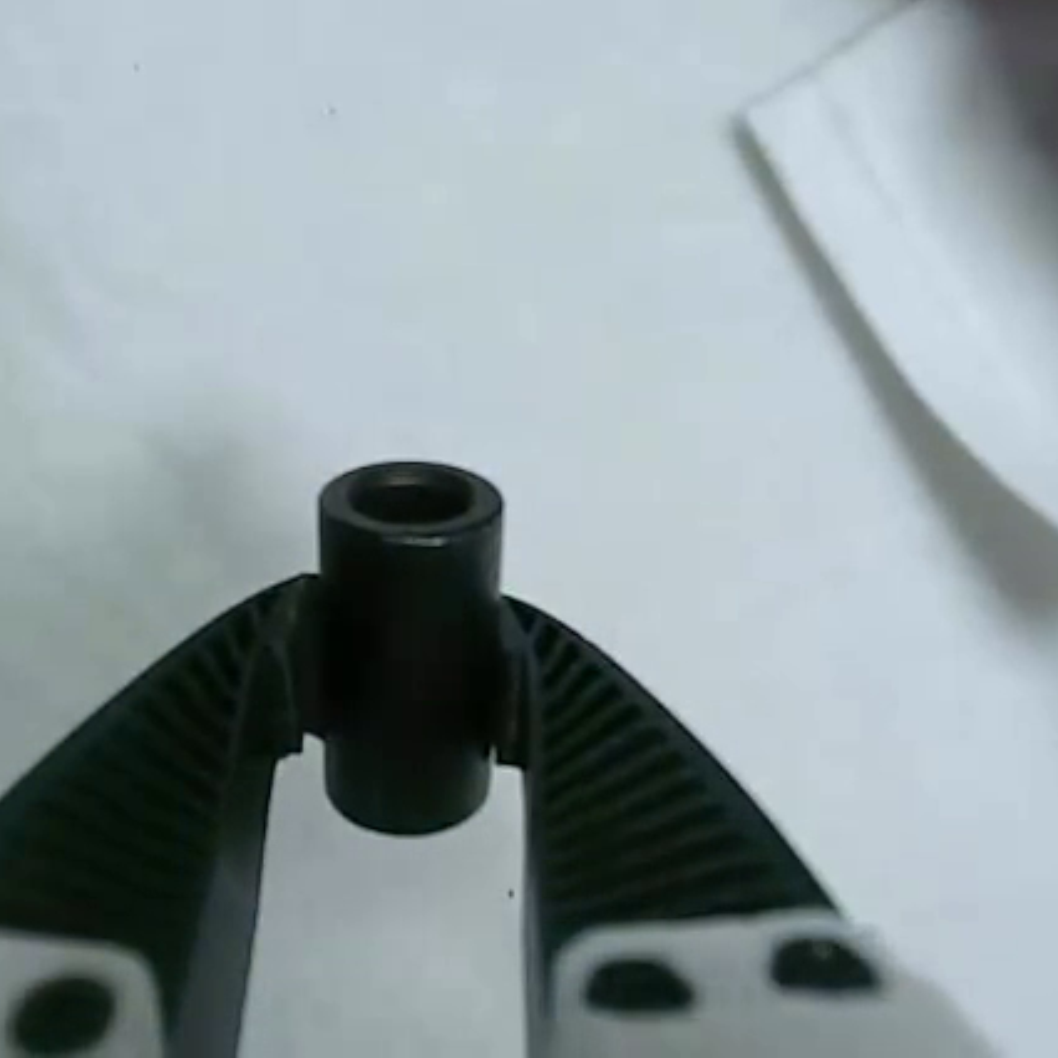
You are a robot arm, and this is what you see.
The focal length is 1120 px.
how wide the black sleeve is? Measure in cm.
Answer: It's about 2.2 cm across.
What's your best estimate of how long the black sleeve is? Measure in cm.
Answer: About 4.3 cm, I think.
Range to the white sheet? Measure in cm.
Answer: Maybe 15.8 cm.
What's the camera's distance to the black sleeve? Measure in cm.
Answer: 11.9 cm.
